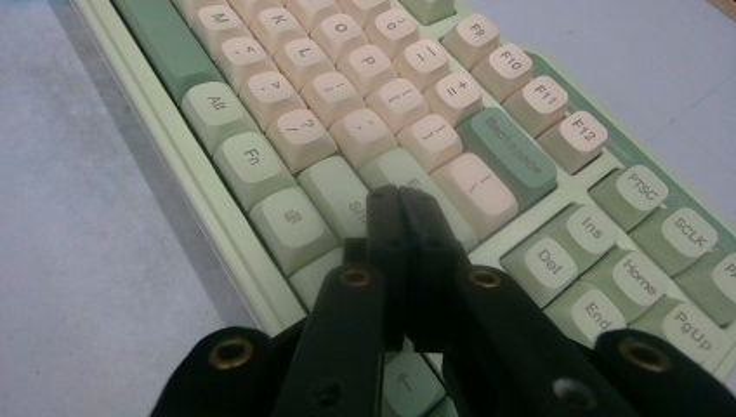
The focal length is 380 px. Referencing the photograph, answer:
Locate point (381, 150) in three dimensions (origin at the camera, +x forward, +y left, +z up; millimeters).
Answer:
(123, -4, 19)

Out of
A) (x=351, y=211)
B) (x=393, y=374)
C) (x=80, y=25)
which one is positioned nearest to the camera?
(x=393, y=374)

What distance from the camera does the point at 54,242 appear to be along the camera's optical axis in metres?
0.118

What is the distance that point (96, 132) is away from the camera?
13.9 cm

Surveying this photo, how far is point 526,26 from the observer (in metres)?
0.226

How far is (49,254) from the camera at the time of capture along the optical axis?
11.6cm

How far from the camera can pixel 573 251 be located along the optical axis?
11.6 centimetres

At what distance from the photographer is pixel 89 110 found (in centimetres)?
14.2

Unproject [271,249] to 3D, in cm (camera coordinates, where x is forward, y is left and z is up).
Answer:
(10.8, 2.7, -1.2)

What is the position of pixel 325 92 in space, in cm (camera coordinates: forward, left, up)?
(12.9, 1.4, 3.9)

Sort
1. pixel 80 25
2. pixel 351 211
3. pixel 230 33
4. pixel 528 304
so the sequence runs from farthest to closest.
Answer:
1. pixel 80 25
2. pixel 230 33
3. pixel 351 211
4. pixel 528 304

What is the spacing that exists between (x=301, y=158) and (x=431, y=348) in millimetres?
68

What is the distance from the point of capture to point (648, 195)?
0.123 meters

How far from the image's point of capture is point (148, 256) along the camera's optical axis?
12.2 centimetres

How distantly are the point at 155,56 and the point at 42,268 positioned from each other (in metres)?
0.077

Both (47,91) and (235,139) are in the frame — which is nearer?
(235,139)

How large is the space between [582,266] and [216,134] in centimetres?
12.1

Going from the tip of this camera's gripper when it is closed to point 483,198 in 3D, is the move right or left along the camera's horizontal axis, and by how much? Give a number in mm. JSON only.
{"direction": "right", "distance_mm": 28}

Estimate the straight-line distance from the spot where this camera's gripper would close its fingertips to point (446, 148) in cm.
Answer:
3.5

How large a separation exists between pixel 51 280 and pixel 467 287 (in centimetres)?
12.2

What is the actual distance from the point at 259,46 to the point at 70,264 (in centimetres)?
9.5

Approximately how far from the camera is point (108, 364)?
0.348ft

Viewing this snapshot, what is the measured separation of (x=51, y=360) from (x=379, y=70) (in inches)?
5.30

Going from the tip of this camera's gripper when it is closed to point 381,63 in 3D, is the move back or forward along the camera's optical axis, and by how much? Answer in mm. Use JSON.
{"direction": "forward", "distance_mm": 26}

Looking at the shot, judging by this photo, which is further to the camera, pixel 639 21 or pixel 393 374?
pixel 639 21

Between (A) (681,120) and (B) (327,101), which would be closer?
(B) (327,101)

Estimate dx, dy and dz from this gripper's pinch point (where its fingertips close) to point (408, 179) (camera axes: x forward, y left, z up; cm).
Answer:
(0.6, -0.4, 1.5)
